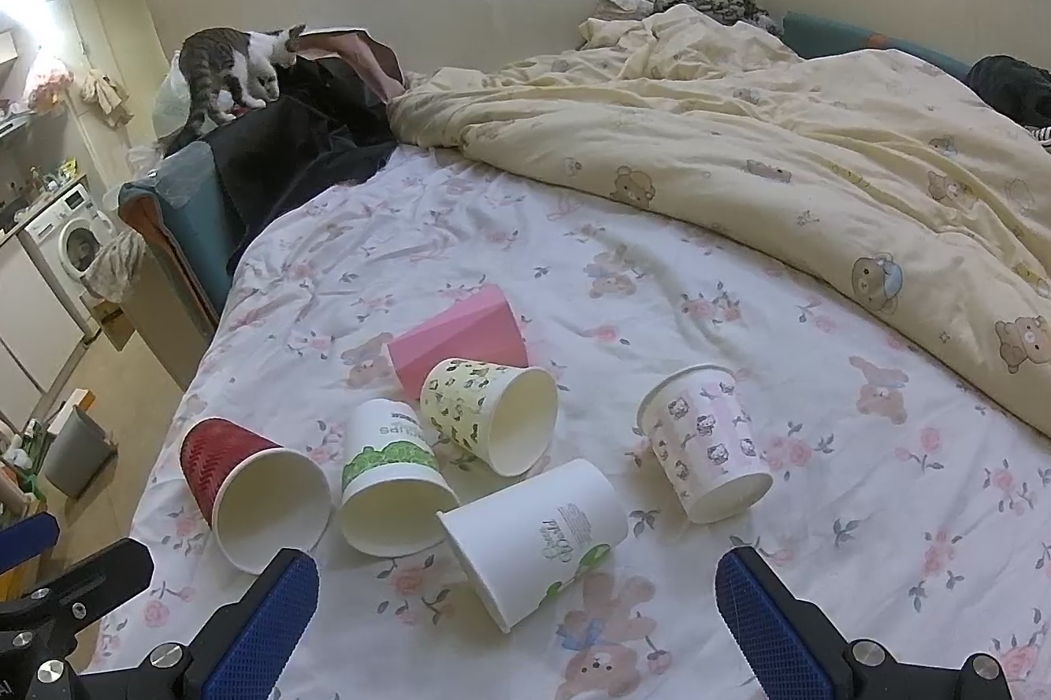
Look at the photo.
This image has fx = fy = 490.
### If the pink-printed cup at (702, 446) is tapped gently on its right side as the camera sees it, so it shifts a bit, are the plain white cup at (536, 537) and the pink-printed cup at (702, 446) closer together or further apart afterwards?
Closer together

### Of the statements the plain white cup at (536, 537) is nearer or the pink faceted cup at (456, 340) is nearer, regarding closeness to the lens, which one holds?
The plain white cup is nearer

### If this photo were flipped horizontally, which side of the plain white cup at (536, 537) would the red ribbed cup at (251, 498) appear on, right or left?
Right

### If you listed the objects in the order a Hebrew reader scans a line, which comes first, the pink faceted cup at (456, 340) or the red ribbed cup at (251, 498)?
The pink faceted cup

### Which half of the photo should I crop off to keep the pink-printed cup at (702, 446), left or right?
Left

